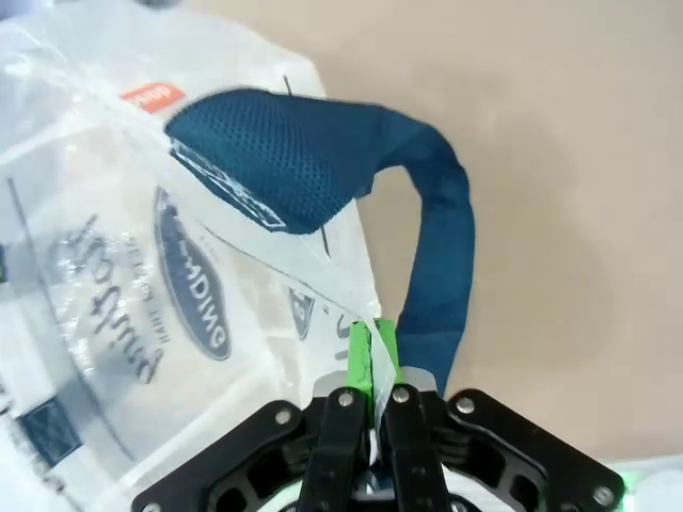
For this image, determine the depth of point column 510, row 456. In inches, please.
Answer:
3.4
